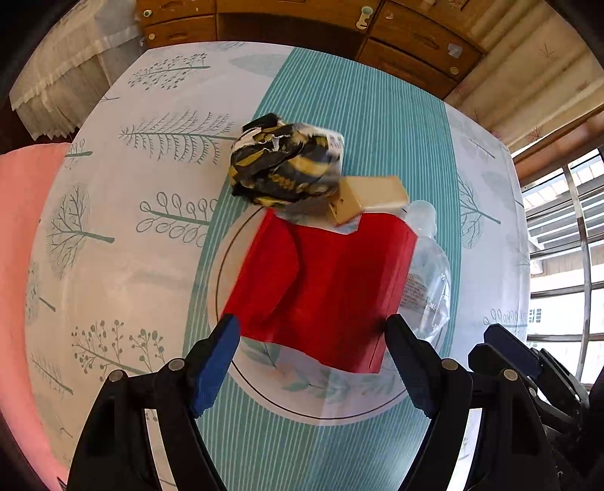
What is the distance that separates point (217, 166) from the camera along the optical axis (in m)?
0.164

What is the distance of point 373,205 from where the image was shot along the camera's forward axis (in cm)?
13.5

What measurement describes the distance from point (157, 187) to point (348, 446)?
0.262m

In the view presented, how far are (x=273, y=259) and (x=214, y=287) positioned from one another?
47 millimetres

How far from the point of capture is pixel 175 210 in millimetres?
152

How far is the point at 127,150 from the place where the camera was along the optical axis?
0.496 feet

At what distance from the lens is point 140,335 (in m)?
0.130

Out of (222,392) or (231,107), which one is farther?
(231,107)

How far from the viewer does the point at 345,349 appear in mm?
119

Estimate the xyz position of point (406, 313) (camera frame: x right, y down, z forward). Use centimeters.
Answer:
(6.3, 3.6, 14.0)

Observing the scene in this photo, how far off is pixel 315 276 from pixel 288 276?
0.055 ft

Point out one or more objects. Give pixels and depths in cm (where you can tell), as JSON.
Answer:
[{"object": "crumpled black-and-yellow wrapper", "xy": [283, 166]}, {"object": "crushed clear plastic bottle", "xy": [429, 276]}, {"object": "small beige box", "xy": [372, 196], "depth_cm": 13.6}, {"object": "flat red carton", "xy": [321, 287], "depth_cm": 13.4}]

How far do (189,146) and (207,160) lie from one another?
0.084ft

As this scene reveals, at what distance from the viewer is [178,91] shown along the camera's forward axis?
0.171 m

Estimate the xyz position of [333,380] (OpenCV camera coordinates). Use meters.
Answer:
(0.017, 0.088, 0.150)

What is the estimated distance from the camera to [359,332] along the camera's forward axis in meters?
0.119

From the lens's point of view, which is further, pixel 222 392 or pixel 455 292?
pixel 455 292

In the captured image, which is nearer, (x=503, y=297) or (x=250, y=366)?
(x=250, y=366)
